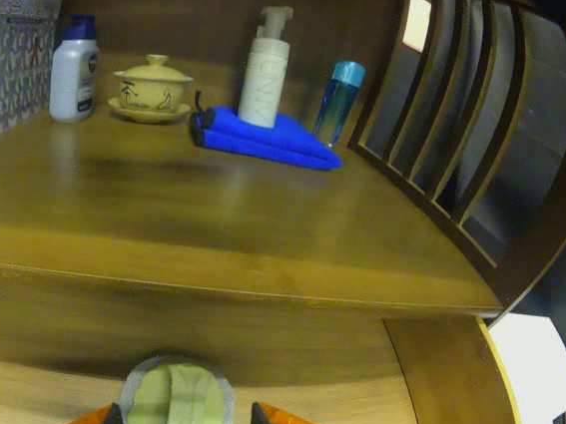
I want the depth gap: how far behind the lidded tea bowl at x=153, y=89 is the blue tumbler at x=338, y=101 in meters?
0.081
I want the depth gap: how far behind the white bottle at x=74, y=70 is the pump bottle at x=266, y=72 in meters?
0.099
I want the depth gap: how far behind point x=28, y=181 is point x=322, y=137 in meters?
0.232
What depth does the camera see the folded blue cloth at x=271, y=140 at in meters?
0.301
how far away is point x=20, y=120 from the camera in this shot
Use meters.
0.238
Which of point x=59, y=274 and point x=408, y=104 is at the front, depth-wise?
point x=59, y=274
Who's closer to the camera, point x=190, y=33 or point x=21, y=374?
point x=21, y=374
